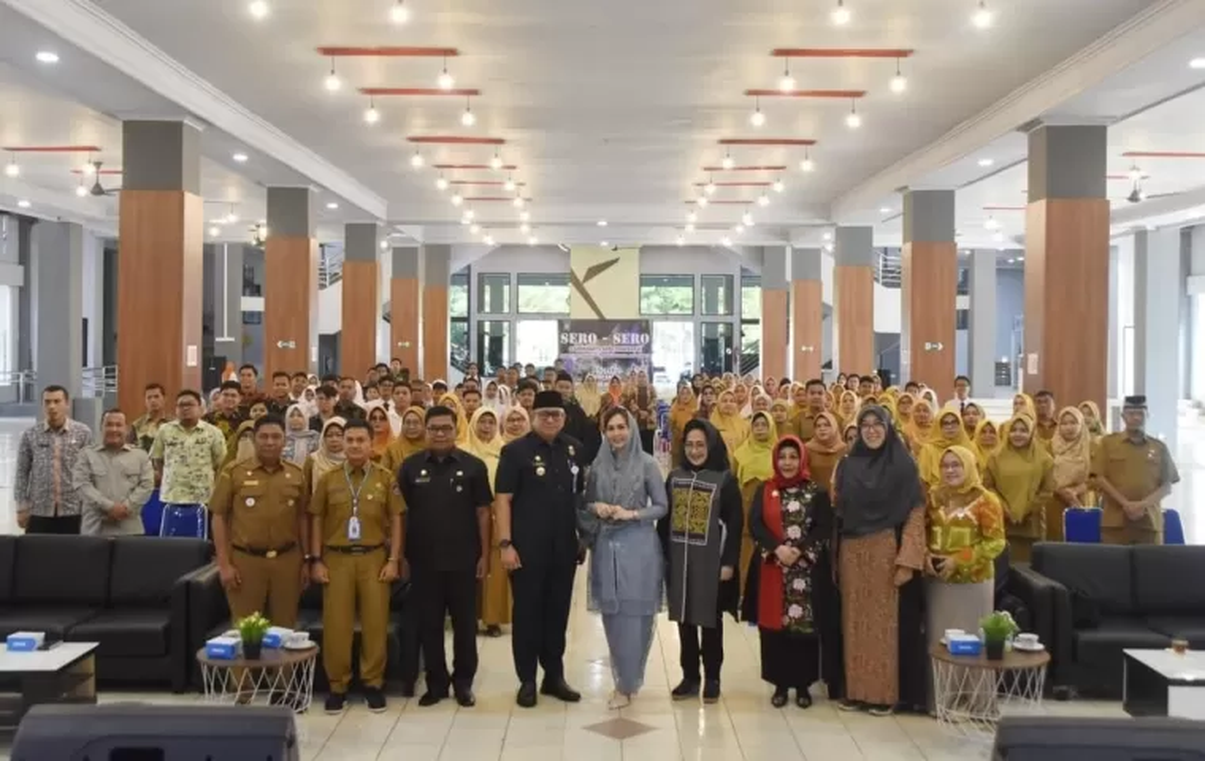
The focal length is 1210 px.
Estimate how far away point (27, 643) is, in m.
5.391
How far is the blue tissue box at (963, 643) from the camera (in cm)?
548.8
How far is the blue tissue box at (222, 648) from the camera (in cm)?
533.6
